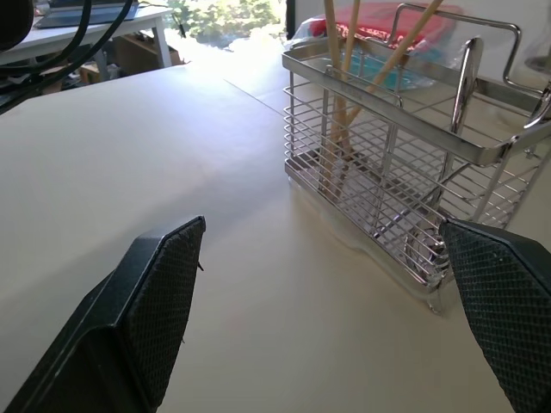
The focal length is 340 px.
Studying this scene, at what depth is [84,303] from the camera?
0.202ft

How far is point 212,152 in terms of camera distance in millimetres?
445

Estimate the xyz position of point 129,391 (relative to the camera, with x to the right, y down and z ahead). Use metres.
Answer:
(-0.026, 0.034, 0.062)

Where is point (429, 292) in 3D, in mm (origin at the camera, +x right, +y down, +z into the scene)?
(122, 67, 260)

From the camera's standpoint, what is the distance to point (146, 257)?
7.1 centimetres

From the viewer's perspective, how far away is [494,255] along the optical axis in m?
0.08

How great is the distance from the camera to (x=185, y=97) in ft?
1.96

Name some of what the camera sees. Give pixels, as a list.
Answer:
- basket (379, 173)

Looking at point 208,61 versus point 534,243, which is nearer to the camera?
point 534,243

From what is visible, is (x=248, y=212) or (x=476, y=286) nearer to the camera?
(x=476, y=286)

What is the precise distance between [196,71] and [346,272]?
0.57 meters

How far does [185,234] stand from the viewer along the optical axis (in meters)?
0.09

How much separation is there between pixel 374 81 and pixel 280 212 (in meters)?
0.15

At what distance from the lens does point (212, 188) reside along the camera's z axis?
1.256 feet

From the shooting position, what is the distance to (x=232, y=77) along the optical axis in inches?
26.33

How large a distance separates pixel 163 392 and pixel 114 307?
2.5 cm

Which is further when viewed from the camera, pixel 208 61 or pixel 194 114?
pixel 208 61

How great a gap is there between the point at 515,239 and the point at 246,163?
0.36 m
